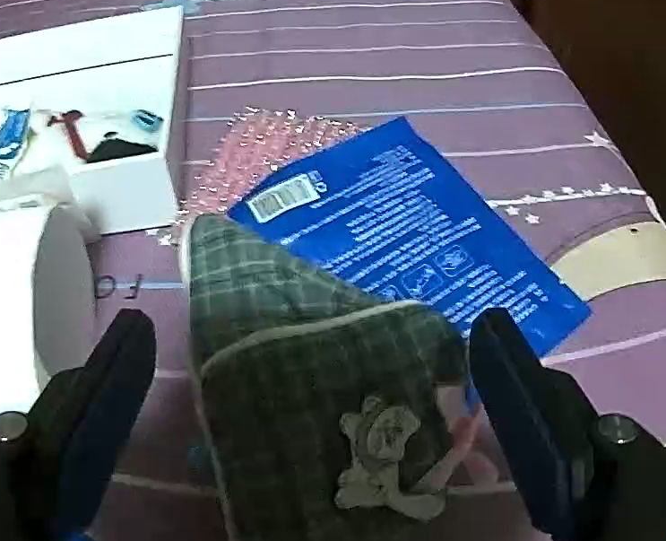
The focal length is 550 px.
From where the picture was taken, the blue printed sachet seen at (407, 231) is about 222 millimeters away.
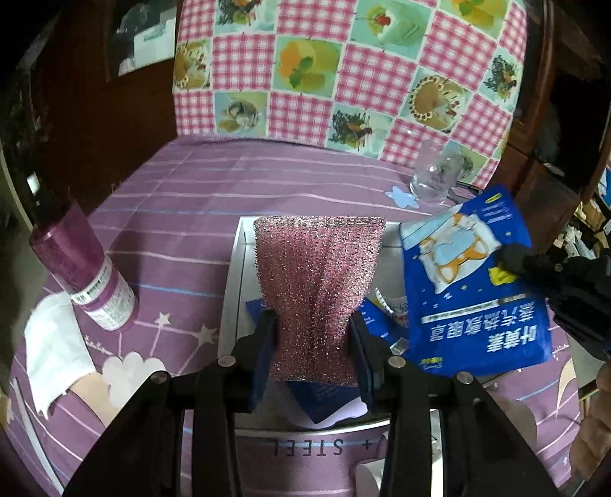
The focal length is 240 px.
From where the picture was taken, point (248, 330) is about 192 millimeters away.
